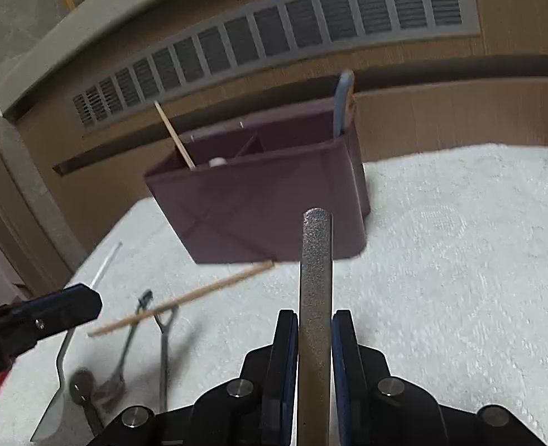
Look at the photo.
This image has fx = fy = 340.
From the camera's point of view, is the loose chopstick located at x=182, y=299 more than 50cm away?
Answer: No.
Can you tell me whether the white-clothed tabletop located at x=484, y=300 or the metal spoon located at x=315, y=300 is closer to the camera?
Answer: metal spoon
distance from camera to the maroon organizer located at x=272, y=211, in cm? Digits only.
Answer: 27.1
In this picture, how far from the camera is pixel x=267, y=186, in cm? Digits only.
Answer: 25.7
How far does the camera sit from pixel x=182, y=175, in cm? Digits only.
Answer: 27.4
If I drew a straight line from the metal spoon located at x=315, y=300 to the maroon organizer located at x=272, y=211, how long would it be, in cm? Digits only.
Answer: 16.1
